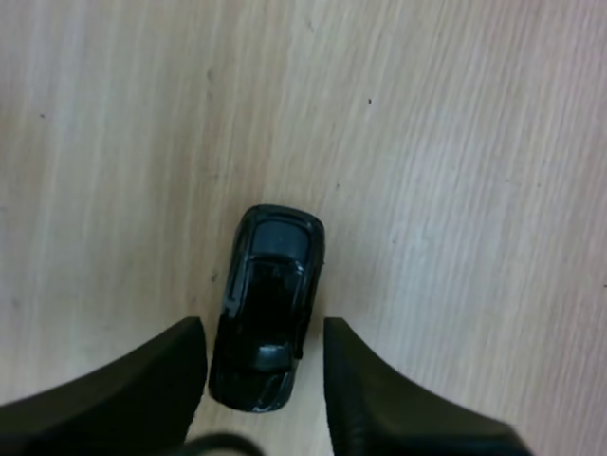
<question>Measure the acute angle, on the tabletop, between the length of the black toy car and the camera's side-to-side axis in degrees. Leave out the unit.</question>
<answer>78</answer>
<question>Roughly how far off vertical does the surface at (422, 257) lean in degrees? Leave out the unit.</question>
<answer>90</answer>
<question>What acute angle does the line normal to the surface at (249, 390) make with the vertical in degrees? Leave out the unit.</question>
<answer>9</answer>
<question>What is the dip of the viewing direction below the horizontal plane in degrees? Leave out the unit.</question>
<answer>82</answer>
